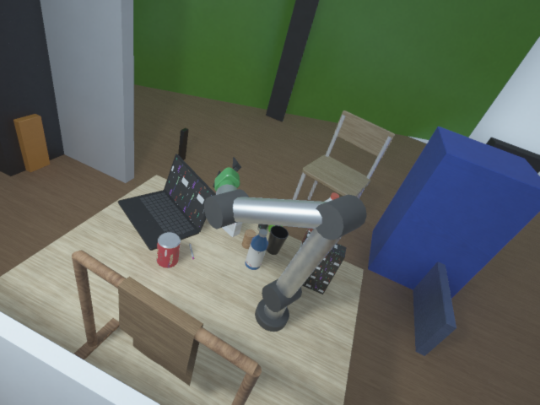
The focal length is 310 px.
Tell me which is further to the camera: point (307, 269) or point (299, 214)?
point (307, 269)

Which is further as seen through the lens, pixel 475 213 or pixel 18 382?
pixel 475 213

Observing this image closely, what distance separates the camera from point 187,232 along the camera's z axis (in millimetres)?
1220

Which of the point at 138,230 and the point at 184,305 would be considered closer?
the point at 184,305

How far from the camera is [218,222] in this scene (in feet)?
2.50

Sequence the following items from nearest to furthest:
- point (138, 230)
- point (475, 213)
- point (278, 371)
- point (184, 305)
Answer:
1. point (278, 371)
2. point (184, 305)
3. point (138, 230)
4. point (475, 213)

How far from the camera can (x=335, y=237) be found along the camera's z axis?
2.230ft

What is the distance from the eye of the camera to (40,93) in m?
2.03

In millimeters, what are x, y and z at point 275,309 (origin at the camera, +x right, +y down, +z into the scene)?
(16, 320, 919)

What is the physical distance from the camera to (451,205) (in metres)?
1.82

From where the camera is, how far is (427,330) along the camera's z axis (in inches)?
70.36

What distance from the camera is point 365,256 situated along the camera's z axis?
7.804 ft

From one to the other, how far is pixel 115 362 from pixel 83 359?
0.07 metres

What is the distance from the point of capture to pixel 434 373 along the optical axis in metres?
1.74

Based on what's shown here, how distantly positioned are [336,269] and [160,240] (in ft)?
2.01

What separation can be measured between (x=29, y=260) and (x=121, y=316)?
1.886 ft

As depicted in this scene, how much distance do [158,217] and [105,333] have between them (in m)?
0.50

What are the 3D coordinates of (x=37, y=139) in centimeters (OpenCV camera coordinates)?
(-159.4, -43.1, 210.0)

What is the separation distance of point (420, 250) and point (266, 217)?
167.2 cm

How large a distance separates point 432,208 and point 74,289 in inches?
73.21

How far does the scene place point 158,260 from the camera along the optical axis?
41.82 inches

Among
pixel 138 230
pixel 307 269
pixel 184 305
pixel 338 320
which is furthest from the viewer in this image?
pixel 138 230

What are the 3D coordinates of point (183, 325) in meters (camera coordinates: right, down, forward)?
(-0.154, 0.218, 0.545)
